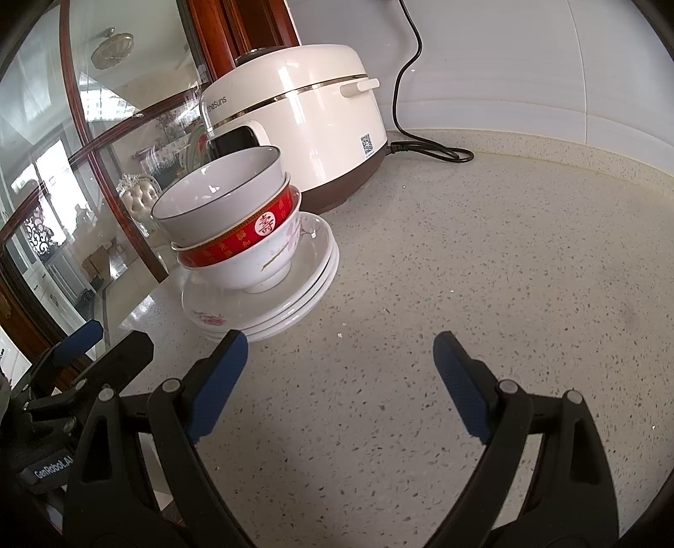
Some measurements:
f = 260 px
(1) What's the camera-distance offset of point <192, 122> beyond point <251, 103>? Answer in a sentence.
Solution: From the camera, point <192, 122> is more distant than point <251, 103> by 21.0 cm.
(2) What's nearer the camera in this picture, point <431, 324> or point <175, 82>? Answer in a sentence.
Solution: In the comparison between point <431, 324> and point <175, 82>, the closer to the camera is point <431, 324>.
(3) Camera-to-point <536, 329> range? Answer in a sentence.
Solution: From the look of it, point <536, 329> is 13.0 cm from the camera.
